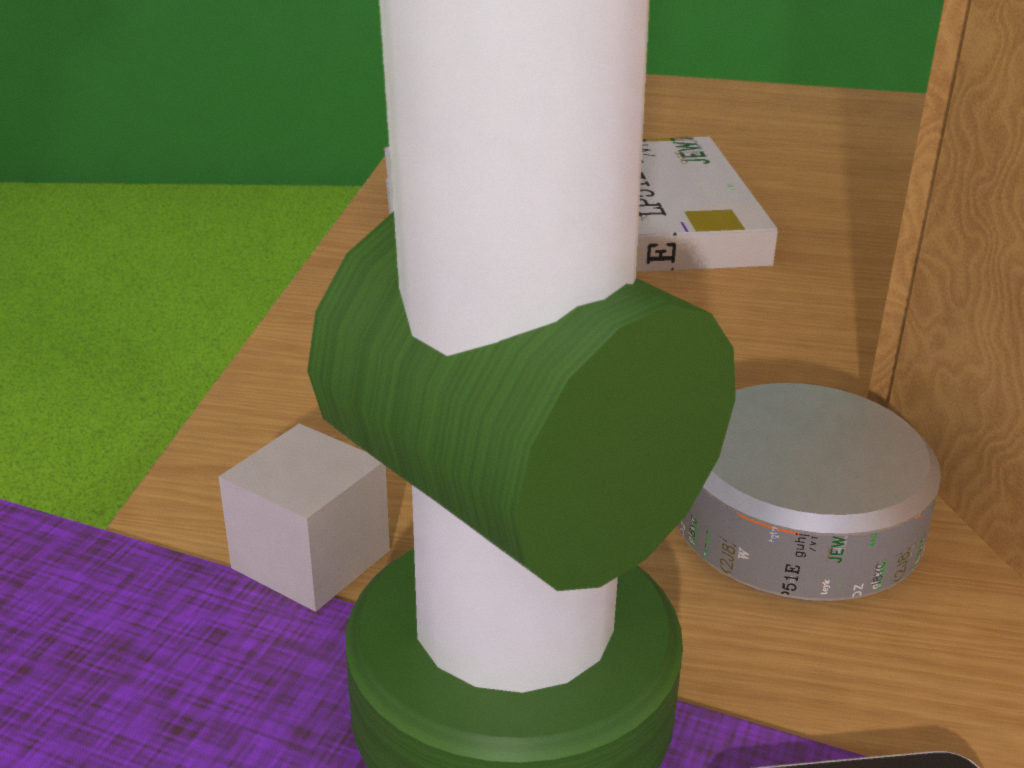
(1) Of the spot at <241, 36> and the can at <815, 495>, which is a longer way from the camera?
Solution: the spot at <241, 36>
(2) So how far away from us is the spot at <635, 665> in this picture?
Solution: 320 mm
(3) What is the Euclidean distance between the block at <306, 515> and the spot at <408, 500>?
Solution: 75 mm
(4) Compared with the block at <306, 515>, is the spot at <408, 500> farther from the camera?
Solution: yes
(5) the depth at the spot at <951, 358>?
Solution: 426 mm
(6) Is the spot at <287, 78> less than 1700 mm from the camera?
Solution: no
